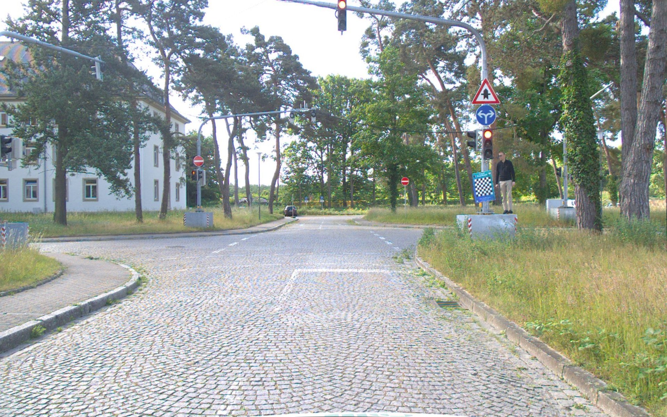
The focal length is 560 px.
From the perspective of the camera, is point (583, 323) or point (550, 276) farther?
point (550, 276)

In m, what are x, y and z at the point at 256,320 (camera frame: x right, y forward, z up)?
(-1.07, 7.35, -1.44)

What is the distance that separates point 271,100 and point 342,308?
30.9 metres

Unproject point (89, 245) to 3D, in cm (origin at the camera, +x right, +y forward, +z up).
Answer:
(-1030, 2313, -158)

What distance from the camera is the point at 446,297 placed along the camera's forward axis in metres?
9.86

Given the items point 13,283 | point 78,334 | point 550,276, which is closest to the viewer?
point 78,334

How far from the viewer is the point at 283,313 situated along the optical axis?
7.77 metres

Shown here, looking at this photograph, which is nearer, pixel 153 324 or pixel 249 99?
pixel 153 324

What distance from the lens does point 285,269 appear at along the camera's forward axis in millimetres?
13433

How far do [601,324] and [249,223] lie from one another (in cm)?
3541

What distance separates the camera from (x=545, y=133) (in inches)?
1834

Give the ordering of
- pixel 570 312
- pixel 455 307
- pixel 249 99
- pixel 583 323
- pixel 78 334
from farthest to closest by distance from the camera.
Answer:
pixel 249 99, pixel 455 307, pixel 78 334, pixel 570 312, pixel 583 323

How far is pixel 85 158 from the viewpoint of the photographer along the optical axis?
27724 millimetres

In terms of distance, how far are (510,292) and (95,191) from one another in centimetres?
5936

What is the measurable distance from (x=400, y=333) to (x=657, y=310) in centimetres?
282

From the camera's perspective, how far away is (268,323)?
7188mm

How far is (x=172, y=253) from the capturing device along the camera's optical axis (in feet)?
62.8

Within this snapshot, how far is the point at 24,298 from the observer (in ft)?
30.3

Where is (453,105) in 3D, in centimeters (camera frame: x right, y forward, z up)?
(1007, 4921, 832)

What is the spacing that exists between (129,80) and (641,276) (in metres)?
30.7

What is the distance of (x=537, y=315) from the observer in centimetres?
696

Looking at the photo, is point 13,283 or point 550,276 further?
point 13,283

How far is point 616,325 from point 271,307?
15.3ft
